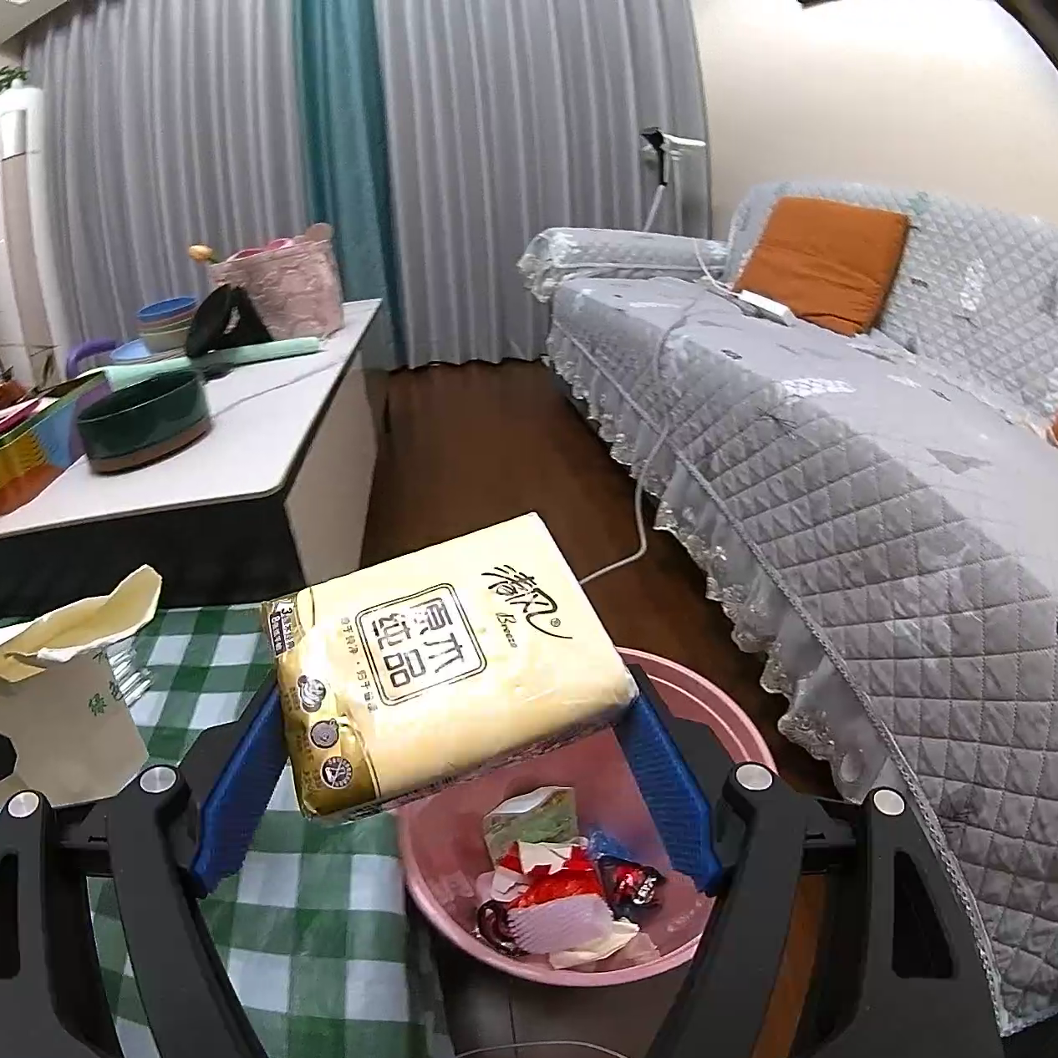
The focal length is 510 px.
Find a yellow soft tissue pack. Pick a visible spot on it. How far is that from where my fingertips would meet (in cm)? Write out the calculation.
Where the fingertips would meet: pixel (458, 689), depth ≈ 12.9 cm
Yellow soft tissue pack: pixel (447, 662), depth ≈ 10.1 cm
Forward = object depth − fingertip depth = 10.1 − 12.9 = -2.8 cm
Right of the fingertips ≈ -0.2 cm
Down from the fingertips ≈ -1.4 cm
Total distance = √(forward² + right² + down²) = √((-2.8)² + (-0.2)² + (-1.4)²) = 3.1 cm
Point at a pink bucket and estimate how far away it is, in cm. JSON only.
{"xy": [443, 850], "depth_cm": 37.5}
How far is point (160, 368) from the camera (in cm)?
69.3
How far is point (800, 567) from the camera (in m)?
0.488
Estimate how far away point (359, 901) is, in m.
0.198
